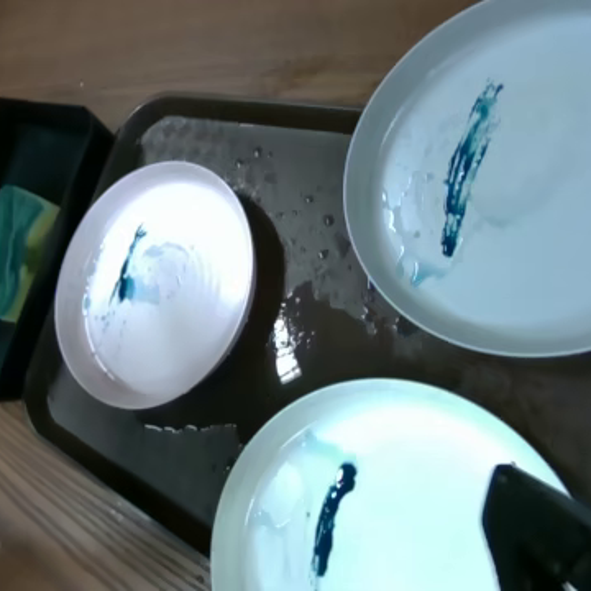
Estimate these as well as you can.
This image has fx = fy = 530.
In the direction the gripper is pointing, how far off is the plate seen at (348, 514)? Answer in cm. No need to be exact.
I'd say 14 cm.
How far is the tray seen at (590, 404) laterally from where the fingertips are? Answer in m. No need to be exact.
Approximately 0.17 m to the right.
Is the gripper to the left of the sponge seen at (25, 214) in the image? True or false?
False
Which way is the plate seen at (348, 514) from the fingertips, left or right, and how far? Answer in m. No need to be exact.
Roughly 0.06 m to the right.
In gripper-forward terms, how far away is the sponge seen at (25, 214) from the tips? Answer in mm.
Roughly 378 mm ahead of the tips.
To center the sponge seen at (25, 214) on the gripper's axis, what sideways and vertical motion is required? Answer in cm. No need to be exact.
You'd move 18 cm to the left and 6 cm down.
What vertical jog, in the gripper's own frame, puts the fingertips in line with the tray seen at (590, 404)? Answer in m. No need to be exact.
The up/down move of the end effector in its own frame that lines it up with the tray seen at (590, 404) is 0.08 m down.
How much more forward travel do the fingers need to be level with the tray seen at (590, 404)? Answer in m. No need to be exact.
Still 0.13 m.
